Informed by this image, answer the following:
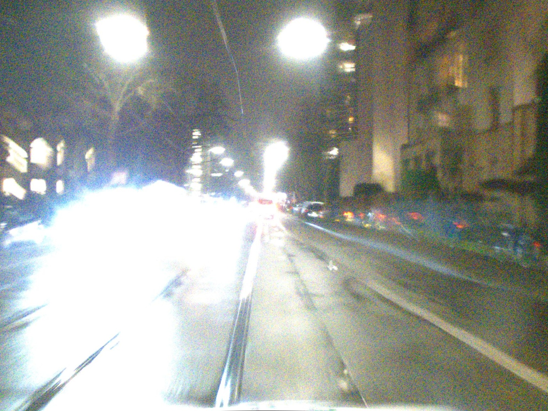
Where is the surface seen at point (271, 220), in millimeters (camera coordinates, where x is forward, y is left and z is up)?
(57934, 228, -1539)

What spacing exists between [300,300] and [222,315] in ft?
5.24

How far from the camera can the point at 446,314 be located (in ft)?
25.2

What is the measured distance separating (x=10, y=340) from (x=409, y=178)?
81.5 ft

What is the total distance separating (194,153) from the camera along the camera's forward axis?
6253cm

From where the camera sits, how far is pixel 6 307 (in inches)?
315

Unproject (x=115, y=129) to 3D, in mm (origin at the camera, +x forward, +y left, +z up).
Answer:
(31885, 9165, 4185)

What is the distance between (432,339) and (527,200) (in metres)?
8.59

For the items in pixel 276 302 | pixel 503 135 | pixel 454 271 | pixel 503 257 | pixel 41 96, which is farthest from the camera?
pixel 503 135

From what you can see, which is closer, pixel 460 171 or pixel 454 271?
pixel 454 271

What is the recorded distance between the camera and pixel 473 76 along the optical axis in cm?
3220

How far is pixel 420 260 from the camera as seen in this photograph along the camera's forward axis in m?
14.8

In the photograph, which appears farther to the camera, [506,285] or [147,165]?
[147,165]

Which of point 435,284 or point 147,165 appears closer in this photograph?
point 435,284

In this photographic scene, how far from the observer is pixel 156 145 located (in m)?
50.6

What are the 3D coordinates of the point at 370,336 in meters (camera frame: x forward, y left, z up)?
(6.45, -1.12, -1.45)

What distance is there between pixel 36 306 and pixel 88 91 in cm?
2409

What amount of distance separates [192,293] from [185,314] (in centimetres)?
170

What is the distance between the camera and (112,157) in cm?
3279

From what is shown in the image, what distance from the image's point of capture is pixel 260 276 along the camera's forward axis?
10811mm

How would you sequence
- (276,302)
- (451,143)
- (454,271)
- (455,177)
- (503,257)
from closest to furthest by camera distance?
(276,302) < (454,271) < (503,257) < (451,143) < (455,177)

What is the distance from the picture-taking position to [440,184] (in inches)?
1134

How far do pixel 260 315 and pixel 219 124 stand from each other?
54.0 meters
